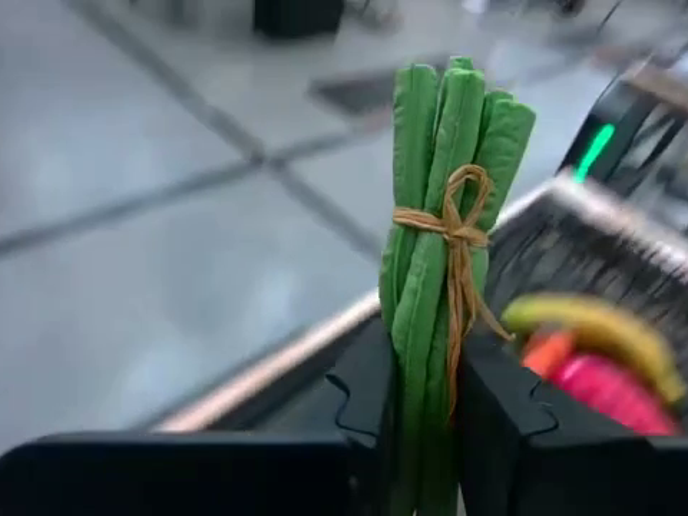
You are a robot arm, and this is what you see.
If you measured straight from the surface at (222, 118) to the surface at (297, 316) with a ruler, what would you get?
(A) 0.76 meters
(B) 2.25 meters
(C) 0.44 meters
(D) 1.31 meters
D
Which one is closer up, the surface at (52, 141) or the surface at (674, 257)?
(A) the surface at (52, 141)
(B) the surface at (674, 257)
B
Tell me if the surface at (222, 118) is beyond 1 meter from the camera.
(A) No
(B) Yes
B
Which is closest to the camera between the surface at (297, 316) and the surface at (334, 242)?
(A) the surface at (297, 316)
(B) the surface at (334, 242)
A
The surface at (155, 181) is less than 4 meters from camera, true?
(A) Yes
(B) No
A
